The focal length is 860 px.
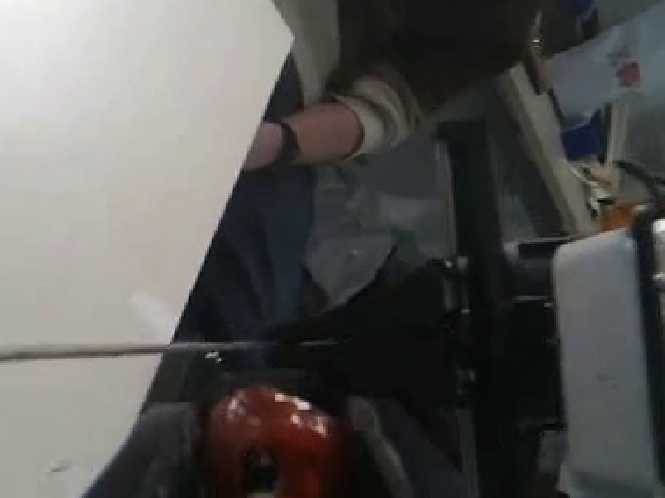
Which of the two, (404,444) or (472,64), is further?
(472,64)

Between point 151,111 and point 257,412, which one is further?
point 151,111

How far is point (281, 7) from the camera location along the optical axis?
1.172 metres

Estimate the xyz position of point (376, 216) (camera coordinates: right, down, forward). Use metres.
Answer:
(0.133, -0.099, 2.651)

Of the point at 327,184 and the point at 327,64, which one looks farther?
the point at 327,184

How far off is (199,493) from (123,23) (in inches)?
20.95

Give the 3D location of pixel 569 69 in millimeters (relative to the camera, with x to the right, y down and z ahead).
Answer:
(519, -397, 1961)

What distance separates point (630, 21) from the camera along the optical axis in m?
1.944

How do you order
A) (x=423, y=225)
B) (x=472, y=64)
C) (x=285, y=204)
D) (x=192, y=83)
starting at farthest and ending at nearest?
(x=423, y=225)
(x=472, y=64)
(x=285, y=204)
(x=192, y=83)

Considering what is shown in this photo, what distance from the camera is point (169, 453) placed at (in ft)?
0.325

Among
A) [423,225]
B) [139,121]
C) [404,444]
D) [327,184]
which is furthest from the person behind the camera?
[423,225]

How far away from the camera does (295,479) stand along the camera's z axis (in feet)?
0.352

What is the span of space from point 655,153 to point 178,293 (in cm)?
196.3

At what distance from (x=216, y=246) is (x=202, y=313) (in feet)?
0.265

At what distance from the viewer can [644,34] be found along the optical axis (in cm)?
194.0

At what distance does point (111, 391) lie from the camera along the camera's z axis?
0.490 metres

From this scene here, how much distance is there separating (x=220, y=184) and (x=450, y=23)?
696mm

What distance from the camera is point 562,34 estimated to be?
2.015m

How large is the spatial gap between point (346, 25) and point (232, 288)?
17.14 inches

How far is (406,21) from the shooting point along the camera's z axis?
4.020 ft

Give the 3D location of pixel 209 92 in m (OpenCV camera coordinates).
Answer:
(-0.096, -0.123, 0.671)

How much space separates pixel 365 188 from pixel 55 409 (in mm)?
2215

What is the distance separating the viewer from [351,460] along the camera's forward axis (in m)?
0.109
